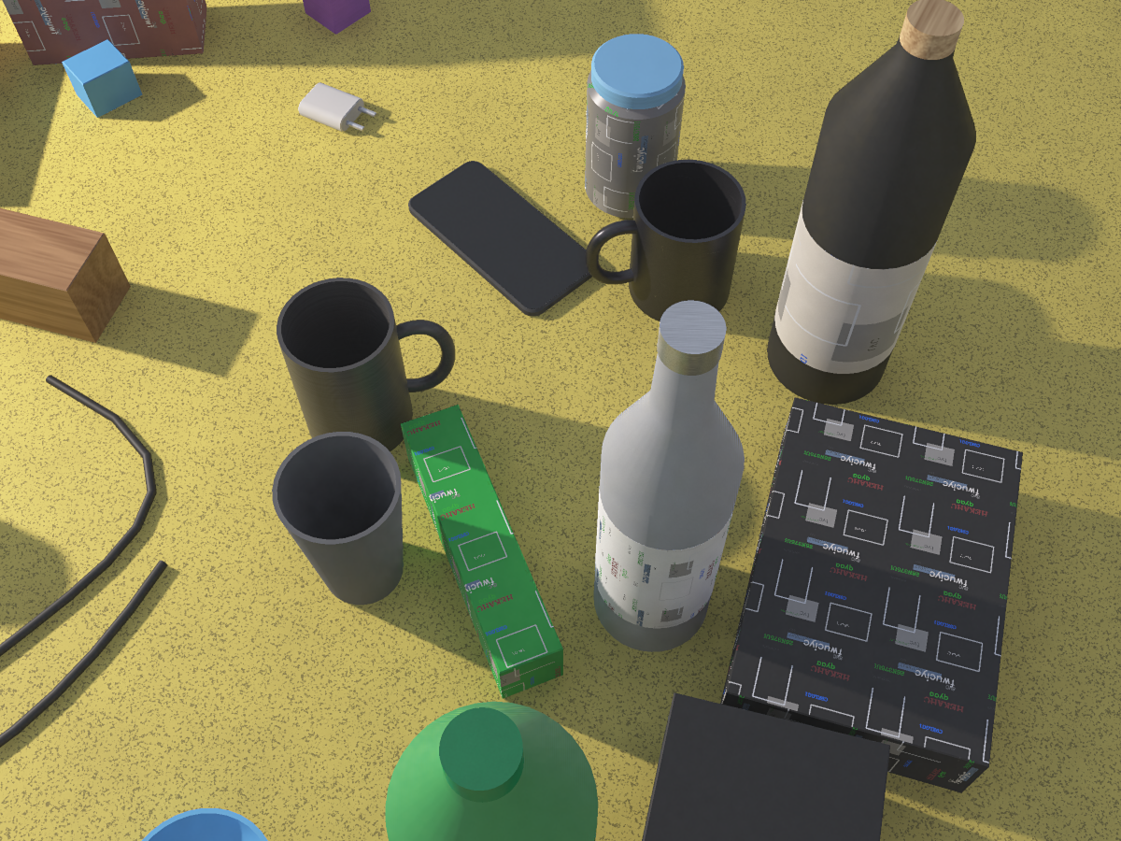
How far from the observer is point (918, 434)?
79.5cm

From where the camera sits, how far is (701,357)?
0.534 meters

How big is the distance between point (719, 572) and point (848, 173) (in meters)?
0.276

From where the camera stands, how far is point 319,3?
42.18 inches

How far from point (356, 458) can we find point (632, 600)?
192 millimetres

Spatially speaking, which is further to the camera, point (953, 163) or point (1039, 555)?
point (1039, 555)

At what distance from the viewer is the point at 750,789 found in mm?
644

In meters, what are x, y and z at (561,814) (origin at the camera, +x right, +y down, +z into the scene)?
(0.001, 0.154, 0.468)

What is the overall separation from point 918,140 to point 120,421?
572 millimetres

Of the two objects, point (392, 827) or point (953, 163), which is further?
point (953, 163)

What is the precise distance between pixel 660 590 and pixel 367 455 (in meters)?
0.198

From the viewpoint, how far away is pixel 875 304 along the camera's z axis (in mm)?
774

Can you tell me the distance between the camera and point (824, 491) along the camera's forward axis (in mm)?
772

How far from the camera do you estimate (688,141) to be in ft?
3.333

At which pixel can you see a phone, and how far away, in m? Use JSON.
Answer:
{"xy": [502, 237], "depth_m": 0.949}

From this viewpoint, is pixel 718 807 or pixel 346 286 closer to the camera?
pixel 718 807

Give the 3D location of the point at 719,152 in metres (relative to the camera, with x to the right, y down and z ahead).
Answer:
(0.134, -0.225, 1.009)

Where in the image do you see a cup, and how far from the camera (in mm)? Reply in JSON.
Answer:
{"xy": [345, 505], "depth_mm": 785}

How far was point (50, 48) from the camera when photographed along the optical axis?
1.052 m
